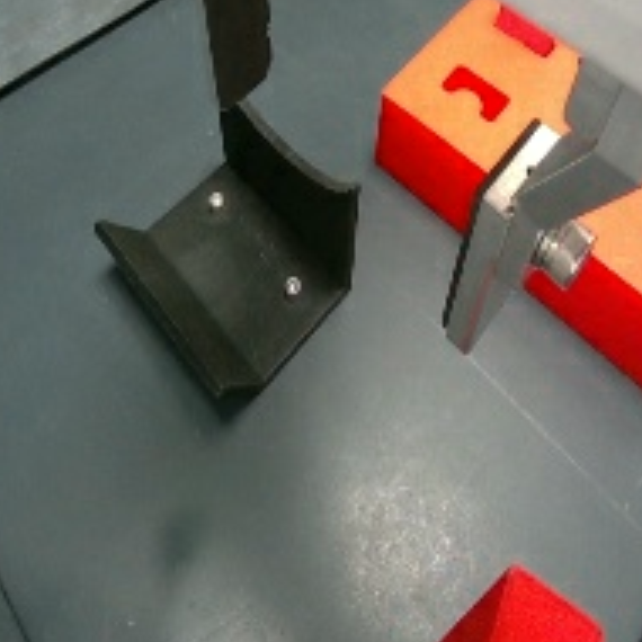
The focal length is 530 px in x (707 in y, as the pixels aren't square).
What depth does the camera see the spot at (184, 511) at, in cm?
28.6 centimetres
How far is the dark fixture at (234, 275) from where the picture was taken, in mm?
339 millimetres
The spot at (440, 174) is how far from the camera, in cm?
35.2 centimetres
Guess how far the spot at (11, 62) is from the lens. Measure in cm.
40.9 centimetres
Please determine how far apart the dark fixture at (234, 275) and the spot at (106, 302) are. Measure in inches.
3.3 inches
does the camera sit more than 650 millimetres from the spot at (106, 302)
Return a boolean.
False
